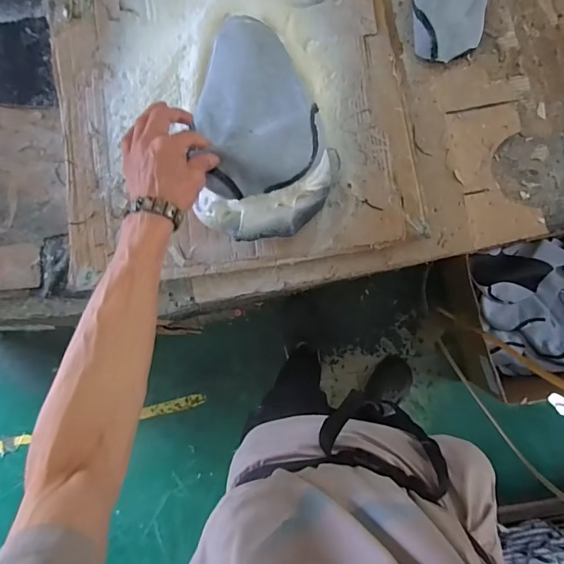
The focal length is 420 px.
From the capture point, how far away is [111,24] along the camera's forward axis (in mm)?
736

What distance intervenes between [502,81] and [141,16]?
0.644 metres

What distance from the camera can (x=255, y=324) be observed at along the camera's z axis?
1417 millimetres

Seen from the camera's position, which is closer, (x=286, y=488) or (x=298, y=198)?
(x=286, y=488)

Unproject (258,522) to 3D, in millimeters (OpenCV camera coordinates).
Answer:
(-19, 229, 432)

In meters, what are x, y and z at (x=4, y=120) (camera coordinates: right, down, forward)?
(-0.468, -0.279, 0.760)

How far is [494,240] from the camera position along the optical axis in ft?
2.201

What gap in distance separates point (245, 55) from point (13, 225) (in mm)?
491

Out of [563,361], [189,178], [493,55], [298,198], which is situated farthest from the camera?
[563,361]

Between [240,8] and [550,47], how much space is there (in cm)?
56.4

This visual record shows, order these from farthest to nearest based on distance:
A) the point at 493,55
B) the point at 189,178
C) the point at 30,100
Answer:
the point at 30,100, the point at 493,55, the point at 189,178

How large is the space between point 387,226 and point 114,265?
402 millimetres

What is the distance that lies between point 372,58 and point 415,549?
678 mm

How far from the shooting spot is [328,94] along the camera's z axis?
679 millimetres

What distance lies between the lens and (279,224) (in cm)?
62.7

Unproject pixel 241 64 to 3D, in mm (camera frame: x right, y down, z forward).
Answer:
(-57, -318, 603)

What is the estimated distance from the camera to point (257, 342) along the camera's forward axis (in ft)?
4.682

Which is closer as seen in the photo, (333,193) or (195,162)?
(195,162)

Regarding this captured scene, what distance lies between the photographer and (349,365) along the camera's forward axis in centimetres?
141.8

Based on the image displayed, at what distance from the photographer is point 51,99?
0.762 meters

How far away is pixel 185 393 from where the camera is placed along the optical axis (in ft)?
5.000

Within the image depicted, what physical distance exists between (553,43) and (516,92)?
134 mm
